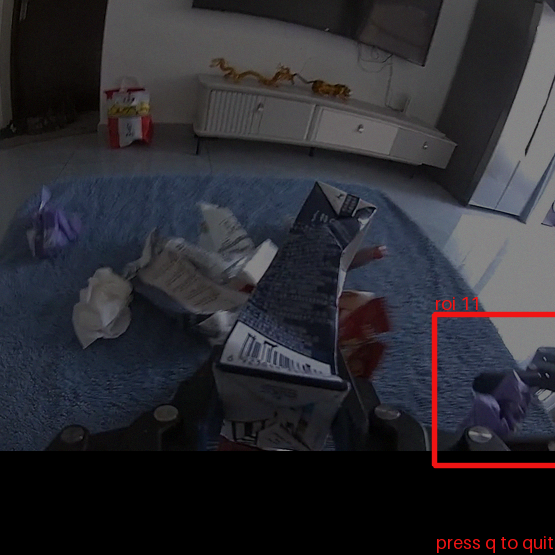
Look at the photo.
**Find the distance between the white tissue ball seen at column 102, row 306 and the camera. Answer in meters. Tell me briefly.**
Approximately 0.23 m.

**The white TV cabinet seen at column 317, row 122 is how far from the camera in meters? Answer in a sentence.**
I'd say 1.75 m.

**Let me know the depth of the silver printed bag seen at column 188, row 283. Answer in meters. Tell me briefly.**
0.26 m or so.

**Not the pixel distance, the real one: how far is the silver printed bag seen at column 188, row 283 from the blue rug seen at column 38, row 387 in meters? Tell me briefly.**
Just about 0.16 m.

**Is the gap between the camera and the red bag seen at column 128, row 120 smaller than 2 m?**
yes

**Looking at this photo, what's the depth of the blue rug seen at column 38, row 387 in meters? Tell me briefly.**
Around 0.17 m.

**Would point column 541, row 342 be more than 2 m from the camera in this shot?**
no

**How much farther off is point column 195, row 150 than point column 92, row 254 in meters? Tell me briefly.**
1.41 m farther.

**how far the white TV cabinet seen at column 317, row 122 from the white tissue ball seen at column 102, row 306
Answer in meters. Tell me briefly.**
About 1.69 m apart.

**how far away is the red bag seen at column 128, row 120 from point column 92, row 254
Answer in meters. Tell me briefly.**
Somewhere around 1.49 m.

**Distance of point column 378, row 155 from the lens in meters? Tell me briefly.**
Around 1.97 m.

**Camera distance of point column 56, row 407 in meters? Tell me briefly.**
Close to 0.17 m.

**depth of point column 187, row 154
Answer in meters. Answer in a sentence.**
It's 1.65 m away.

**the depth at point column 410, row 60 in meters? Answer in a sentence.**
Its depth is about 1.84 m.

